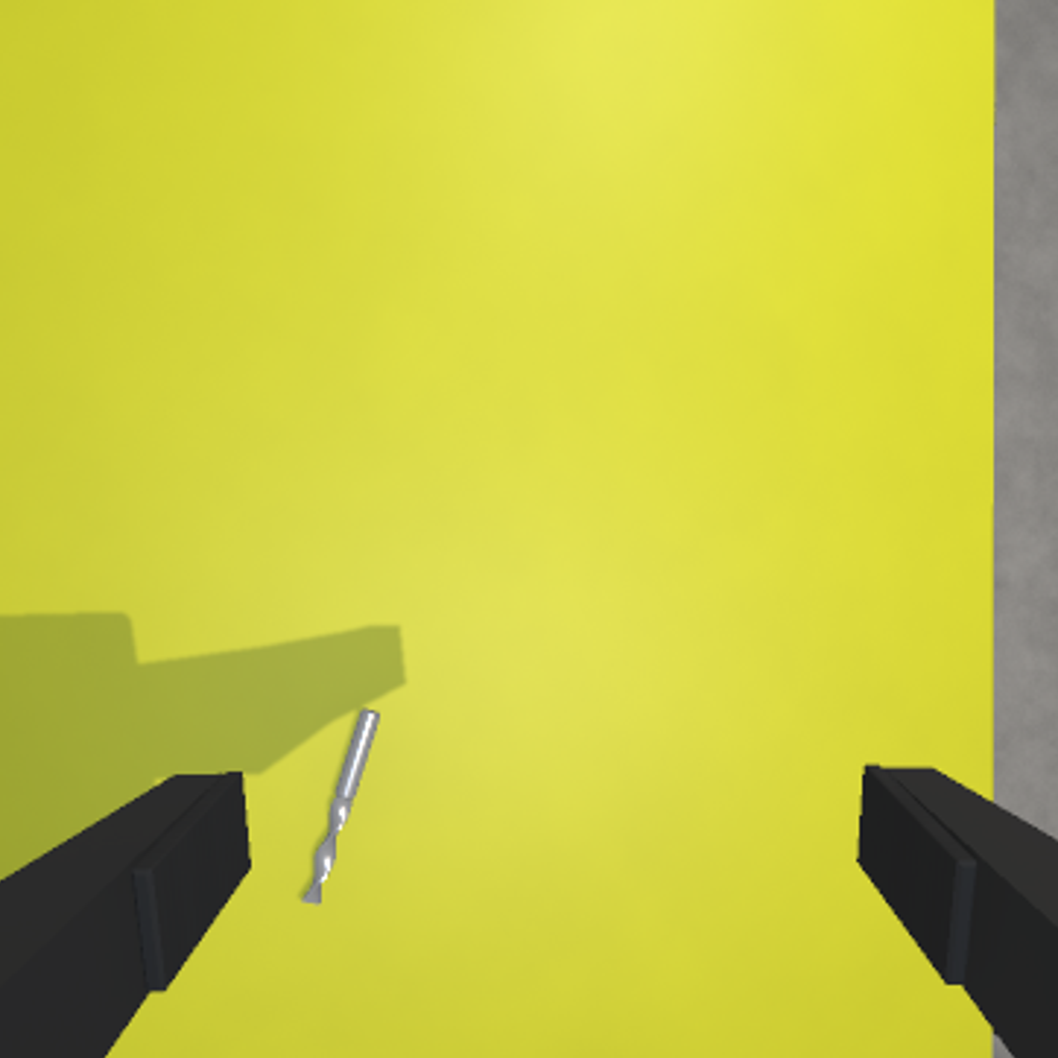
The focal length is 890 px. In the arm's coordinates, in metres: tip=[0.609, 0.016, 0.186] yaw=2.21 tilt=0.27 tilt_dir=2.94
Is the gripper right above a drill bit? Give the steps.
Drill bit: at (343, 799)
Where the gripper would land: (437, 686)
Error right in the picture ≈ -0.036 m
Error up in the picture ≈ -0.040 m
Picture right, in the arm's axes = (cos(yaw), sin(yaw)) = (cos(2.21), sin(2.21)) = (-0.597, 0.803)
Picture up, in the arm's axes = (-sin(yaw), cos(yaw)) = (-0.803, -0.597)
Move = error right · picture right + error up · picture up = -0.036 · (-0.597, 0.803) + (-0.040) · (-0.803, -0.597) = (0.054, -0.005) m
Target = tip + move = (0.609, 0.016) + (0.054, -0.005) = (0.663, 0.011) m
Distance to move = √(0.054² + (-0.005)²) = 0.054 m
Lined up (within 0.02 m)? 0.054 ≥ 0.02, so no
